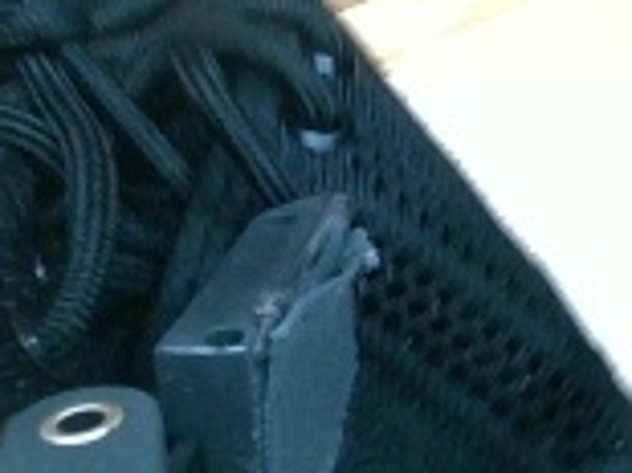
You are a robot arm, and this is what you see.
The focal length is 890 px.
Operator: Could you estimate how far the spot at (560, 112) is from the camera? A rough figure will do.
Robot: From where the picture was taken, the spot at (560, 112) is about 243 mm away.
Operator: Could you estimate how far the spot at (324, 238) is from the camera? A rough figure will do.
Robot: From where the picture was taken, the spot at (324, 238) is about 92 mm away.
Operator: Could you estimate how far the spot at (556, 165) is from the camera? A rough figure will do.
Robot: From where the picture was taken, the spot at (556, 165) is about 233 mm away.
Operator: Could you estimate how far the spot at (340, 299) is from the camera? A rough figure will do.
Robot: From where the picture was taken, the spot at (340, 299) is about 91 mm away.
